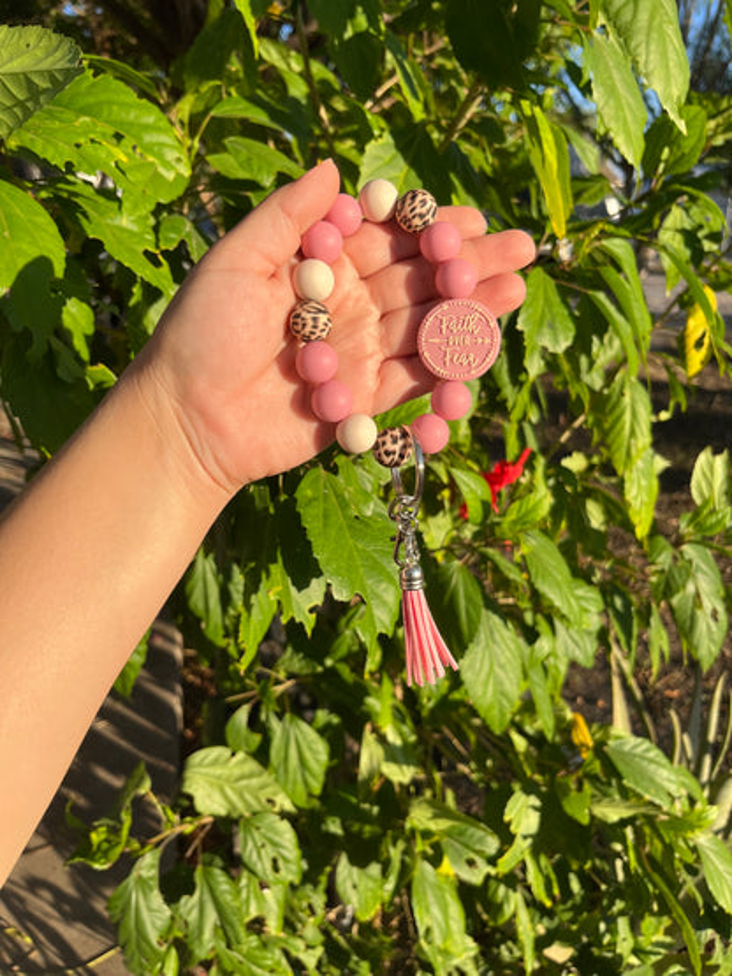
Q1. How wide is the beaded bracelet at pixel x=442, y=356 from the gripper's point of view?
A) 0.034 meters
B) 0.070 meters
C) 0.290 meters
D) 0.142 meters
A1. B)

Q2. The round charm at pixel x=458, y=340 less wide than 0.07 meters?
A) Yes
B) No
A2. A)

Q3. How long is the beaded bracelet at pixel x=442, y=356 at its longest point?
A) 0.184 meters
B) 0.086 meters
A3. A)

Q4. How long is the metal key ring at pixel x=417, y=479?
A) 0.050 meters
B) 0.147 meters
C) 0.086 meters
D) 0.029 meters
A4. D)

